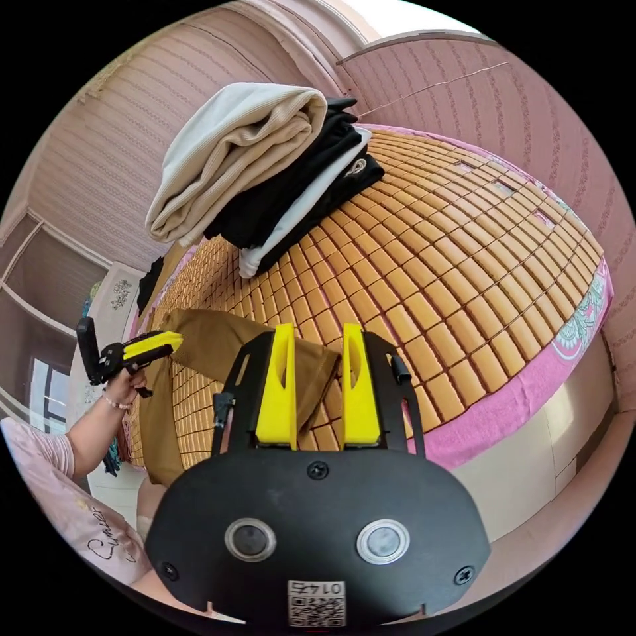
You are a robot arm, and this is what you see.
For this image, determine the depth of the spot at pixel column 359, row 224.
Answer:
10.8 inches
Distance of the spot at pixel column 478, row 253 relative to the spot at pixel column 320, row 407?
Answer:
10.3 inches
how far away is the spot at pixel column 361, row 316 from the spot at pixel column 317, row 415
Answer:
5.0 inches
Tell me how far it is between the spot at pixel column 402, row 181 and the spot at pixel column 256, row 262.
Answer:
12.2 inches
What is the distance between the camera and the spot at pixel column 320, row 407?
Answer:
7.9 inches
